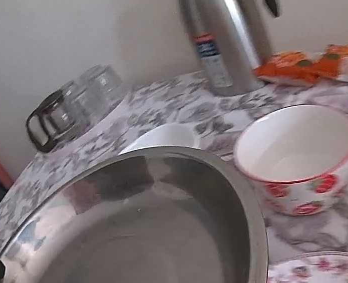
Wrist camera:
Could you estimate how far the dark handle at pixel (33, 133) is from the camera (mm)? 687 millimetres.
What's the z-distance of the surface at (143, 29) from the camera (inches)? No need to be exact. 27 inches.
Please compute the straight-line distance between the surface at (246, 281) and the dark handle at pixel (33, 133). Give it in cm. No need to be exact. 69 centimetres.
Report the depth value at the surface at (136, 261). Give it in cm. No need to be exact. 18 centimetres.
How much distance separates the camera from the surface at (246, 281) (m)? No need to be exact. 0.11 metres.
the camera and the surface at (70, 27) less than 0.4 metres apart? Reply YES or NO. NO.
